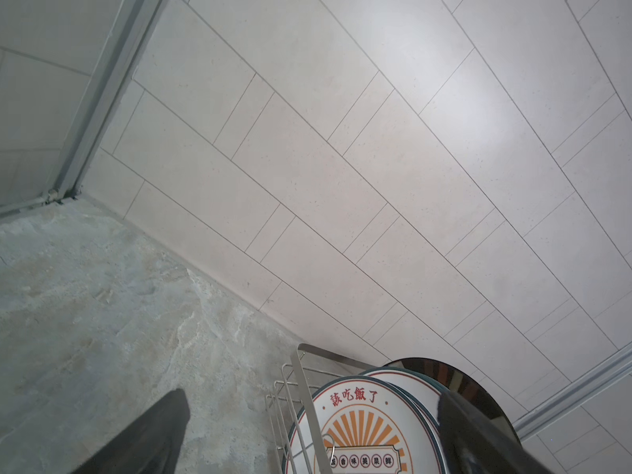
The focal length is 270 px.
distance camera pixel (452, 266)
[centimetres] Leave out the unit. 58.1
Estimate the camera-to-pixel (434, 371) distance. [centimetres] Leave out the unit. 37.3
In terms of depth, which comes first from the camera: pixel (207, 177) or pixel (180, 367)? pixel (180, 367)
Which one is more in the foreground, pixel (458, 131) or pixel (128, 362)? pixel (128, 362)
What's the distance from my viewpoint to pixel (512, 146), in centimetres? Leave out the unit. 50.3
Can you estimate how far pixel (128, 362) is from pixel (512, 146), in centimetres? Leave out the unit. 67.5
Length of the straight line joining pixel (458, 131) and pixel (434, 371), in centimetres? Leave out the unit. 38.2
